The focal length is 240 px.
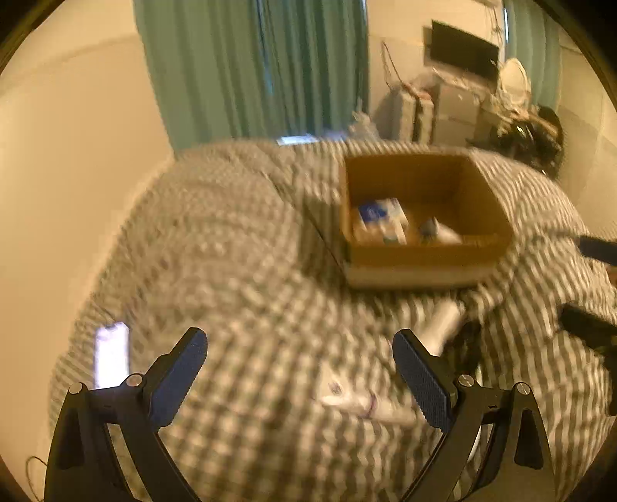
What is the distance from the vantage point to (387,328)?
0.832 ft

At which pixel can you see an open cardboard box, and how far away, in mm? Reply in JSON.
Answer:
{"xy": [424, 259], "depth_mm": 232}

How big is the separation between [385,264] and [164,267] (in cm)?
26.7

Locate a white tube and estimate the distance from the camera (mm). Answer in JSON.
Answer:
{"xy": [366, 402], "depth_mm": 177}

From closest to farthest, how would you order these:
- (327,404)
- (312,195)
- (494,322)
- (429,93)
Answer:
(327,404)
(494,322)
(312,195)
(429,93)

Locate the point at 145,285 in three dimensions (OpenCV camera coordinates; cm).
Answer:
(-20.9, 3.2, 27.2)

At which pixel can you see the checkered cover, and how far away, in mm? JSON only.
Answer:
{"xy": [231, 251], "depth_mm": 270}

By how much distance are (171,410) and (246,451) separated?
0.098m

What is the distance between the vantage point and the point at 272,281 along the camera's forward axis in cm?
25.2

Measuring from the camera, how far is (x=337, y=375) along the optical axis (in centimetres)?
18.7

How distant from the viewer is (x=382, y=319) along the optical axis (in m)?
0.266

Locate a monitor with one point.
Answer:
[463,50]

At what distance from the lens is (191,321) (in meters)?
0.202

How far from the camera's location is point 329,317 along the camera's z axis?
0.242 m

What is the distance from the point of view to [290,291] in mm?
252

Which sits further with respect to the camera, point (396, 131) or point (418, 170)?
point (396, 131)

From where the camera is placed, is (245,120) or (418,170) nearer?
(418,170)

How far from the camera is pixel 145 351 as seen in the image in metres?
0.194

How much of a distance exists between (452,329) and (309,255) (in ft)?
0.692

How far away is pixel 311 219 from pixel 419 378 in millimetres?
327

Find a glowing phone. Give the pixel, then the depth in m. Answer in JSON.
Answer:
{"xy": [112, 355], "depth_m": 0.266}

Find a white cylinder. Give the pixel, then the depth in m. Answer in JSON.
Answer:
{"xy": [444, 324], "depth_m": 0.230}

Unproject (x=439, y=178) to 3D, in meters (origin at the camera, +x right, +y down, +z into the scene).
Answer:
(0.239, -0.142, 0.337)
